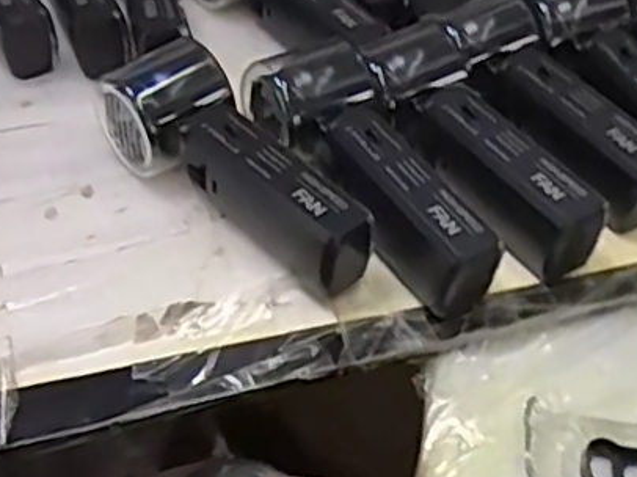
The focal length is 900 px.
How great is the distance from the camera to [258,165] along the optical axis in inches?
15.84

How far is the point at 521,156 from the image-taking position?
0.428 metres

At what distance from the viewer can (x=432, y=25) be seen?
502 millimetres

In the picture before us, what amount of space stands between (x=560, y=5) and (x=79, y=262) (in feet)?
1.027

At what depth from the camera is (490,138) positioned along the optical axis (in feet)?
1.435

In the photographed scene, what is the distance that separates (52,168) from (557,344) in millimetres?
264

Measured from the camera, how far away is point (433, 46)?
49.2cm

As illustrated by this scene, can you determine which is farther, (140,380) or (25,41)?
(25,41)

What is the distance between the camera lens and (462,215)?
400 millimetres

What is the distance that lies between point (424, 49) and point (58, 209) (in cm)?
21.2

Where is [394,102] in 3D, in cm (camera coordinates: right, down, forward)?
(4.0, -7.1, 47.8)

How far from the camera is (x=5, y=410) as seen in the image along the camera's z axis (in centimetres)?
37.4

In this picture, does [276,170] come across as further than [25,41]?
No

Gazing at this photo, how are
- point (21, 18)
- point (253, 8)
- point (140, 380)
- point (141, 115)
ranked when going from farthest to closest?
1. point (253, 8)
2. point (21, 18)
3. point (141, 115)
4. point (140, 380)

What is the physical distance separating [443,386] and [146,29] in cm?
26.6

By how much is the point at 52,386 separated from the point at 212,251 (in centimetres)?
9.7

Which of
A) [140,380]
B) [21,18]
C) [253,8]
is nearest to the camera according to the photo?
[140,380]

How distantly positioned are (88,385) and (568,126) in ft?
0.874

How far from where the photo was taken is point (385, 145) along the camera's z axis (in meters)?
0.421

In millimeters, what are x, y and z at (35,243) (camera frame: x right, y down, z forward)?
(-136, 3, 426)

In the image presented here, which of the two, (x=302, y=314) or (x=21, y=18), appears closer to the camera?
(x=302, y=314)

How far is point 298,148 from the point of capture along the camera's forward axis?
445 mm

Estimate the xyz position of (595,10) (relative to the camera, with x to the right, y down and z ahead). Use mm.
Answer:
(162, -134, 540)
